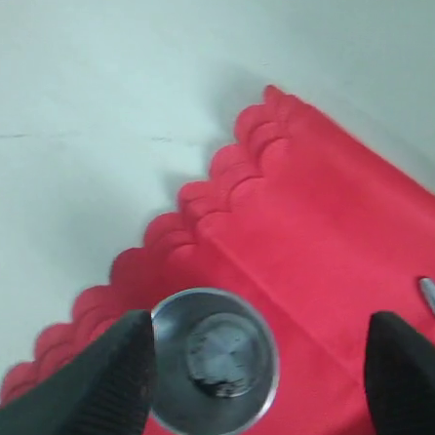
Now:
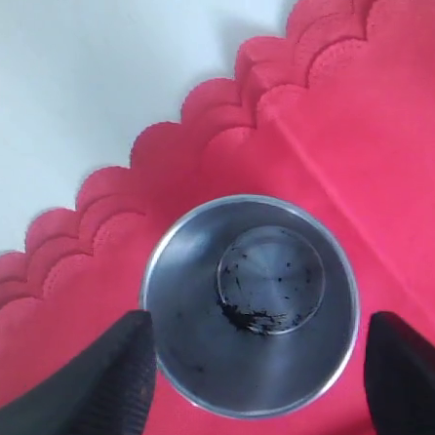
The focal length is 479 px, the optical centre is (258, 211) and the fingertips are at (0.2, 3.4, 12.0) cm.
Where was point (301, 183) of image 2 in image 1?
[236, 279]
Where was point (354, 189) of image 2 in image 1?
[274, 278]
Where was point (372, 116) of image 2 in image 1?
[277, 227]
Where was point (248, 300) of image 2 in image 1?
[212, 373]
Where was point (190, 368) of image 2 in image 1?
[174, 417]
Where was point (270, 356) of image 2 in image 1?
[232, 407]
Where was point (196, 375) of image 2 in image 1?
[178, 421]
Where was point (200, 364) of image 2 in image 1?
[181, 415]
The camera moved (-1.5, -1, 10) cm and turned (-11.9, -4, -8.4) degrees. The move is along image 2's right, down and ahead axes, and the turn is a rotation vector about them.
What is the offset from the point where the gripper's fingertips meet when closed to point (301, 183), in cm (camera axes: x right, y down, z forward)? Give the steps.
Same point in image 1: (236, 279)
Lens distortion: small
Without the rotation = (236, 279) rotated by (11.9, 4, 8.4) degrees = (267, 178)
Parallax in x = 267 − 301 = -34 px
Pixels from centre = 267 − 258 = 9 px
Depth = (focal length × move right − pixels from centre × move ahead) / parallax = (479 × (-1.5) − 9 × 10) / (-34) = (-718.5 − 90) / (-34) = -808.5 / (-34) = 23.8 cm
Right of the camera = (x − centre x) × depth / focal length = (301 − 258) × 23.8 / 479 = 2.1 cm
Down from the camera = (y − centre y) × depth / focal length = (183 − 211) × 23.8 / 479 = -1.4 cm
From the fingertips = (right, down, depth) − fingertips = (2.1, -1.4, 23.8) − (0.2, 3.4, 12.0) = (1.9, -4.8, 11.8) cm
Would closing now pinch that exact spot? no
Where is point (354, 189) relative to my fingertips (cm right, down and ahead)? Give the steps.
Same point in image 1: (274, 278)
Lens distortion: small
Without the rotation = (274, 278) rotated by (11.9, 4, 8.4) degrees = (305, 182)
Parallax in x = 305 − 354 = -49 px
Pixels from centre = 305 − 258 = 47 px
Depth = (focal length × move right − pixels from centre × move ahead) / parallax = (479 × (-1.5) − 47 × 10) / (-49) = (-718.5 − 470) / (-49) = -1188.5 / (-49) = 24.3 cm
Right of the camera = (x − centre x) × depth / focal length = (354 − 258) × 24.3 / 479 = 4.9 cm
Down from the camera = (y − centre y) × depth / focal length = (189 − 211) × 24.3 / 479 = -1.1 cm
From the fingertips = (right, down, depth) − fingertips = (4.9, -1.1, 24.3) − (0.2, 3.4, 12.0) = (4.7, -4.5, 12.3) cm
Would closing now pinch that exact spot? no
